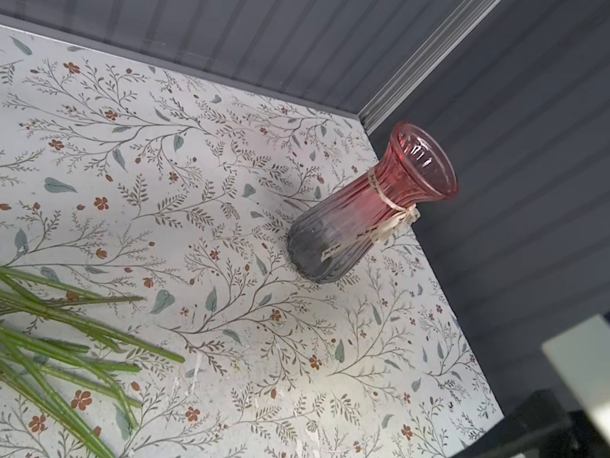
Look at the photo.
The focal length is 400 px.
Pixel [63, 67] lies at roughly 48.3 cm from the camera.
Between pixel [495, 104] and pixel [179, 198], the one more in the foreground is pixel [179, 198].
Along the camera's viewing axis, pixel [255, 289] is 50.0 cm out.
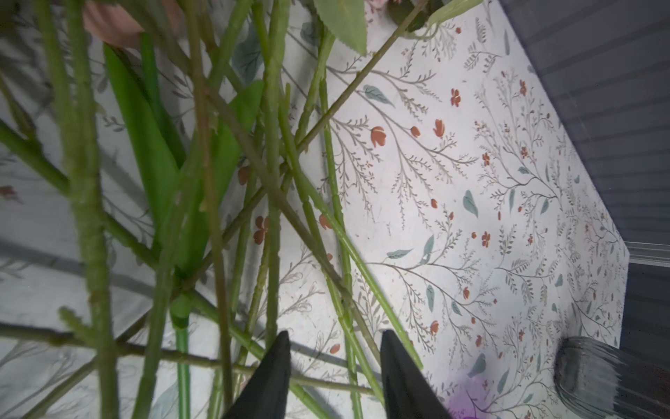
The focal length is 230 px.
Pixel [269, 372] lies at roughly 7.1 cm from the camera.
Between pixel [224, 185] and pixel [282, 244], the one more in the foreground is pixel [224, 185].
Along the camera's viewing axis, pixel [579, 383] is 32.0 cm out.
